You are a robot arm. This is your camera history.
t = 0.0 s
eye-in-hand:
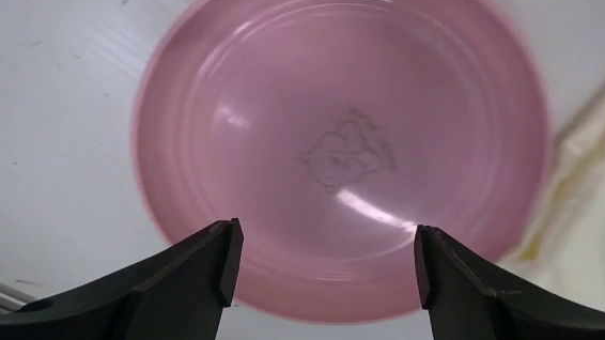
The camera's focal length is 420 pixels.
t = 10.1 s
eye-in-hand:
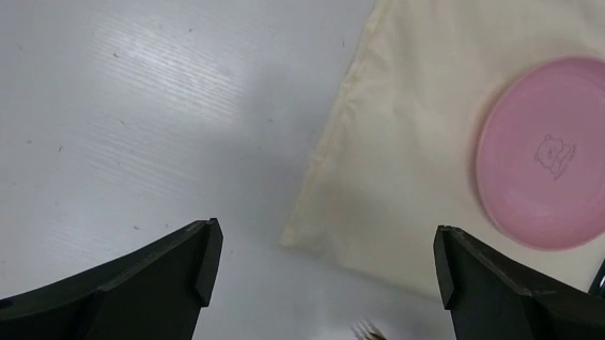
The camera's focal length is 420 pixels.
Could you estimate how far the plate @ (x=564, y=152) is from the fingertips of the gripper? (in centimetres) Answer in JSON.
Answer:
{"value_cm": 38.4}
